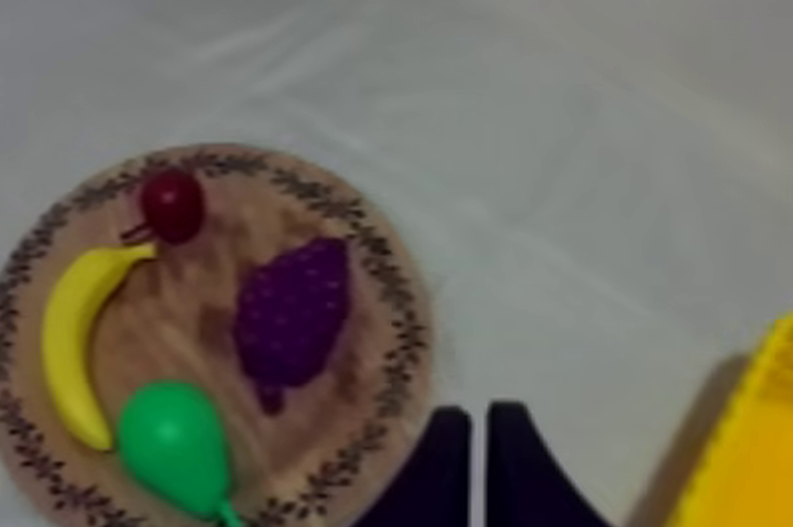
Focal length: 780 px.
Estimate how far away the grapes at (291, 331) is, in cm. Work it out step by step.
Physical size ≈ 8.5 cm
Edge pixels: (291, 248), (291, 388)
Apparent size = 388 - 248 = 140 px
Distance from the camera = focal length × physical size / apparent size = 780 × 8.5 / 140 = 47.4 cm
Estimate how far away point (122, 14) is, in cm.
60.6
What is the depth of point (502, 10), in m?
0.68
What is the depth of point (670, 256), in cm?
57.4
